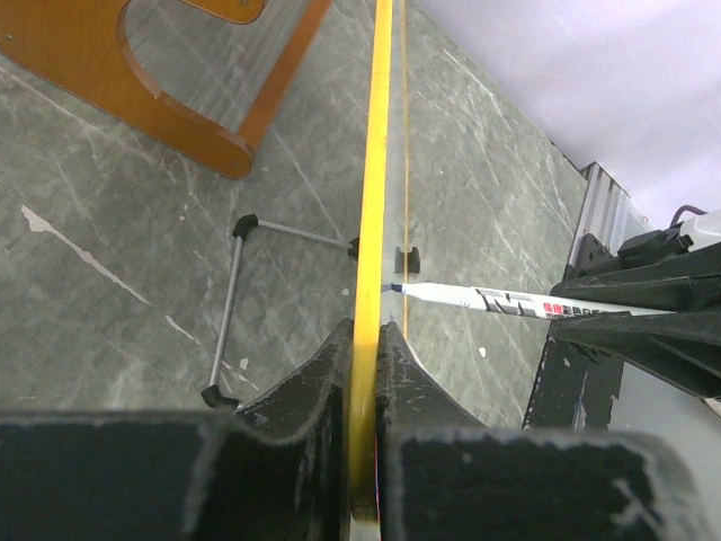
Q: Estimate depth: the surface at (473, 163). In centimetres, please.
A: 61 cm
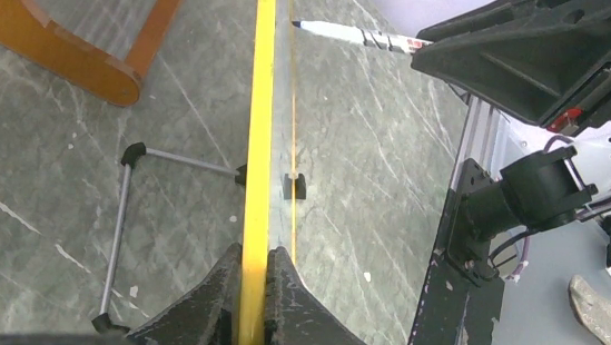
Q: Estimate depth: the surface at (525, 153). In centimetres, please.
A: 87 cm
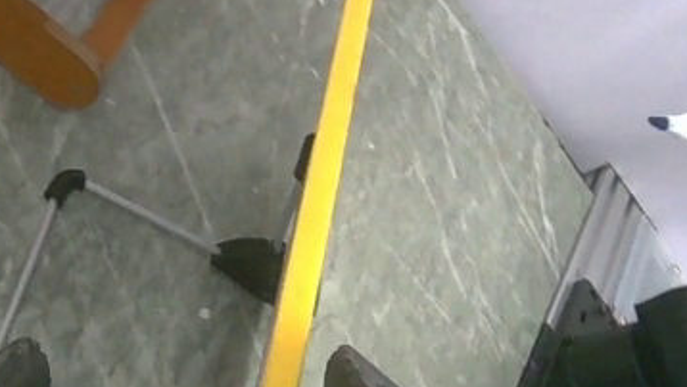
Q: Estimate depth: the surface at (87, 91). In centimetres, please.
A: 42 cm
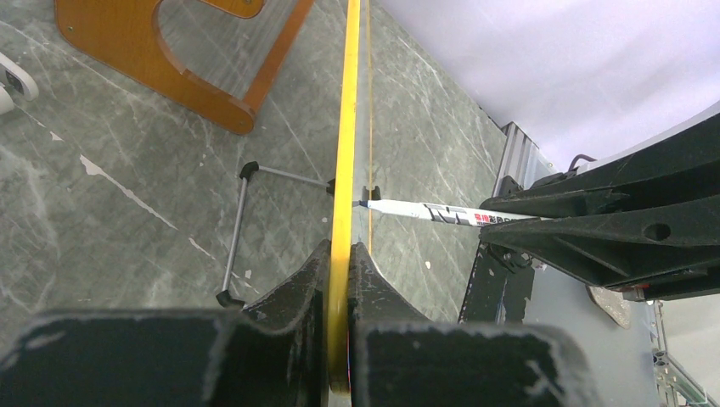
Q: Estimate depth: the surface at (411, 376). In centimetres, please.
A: 3 cm
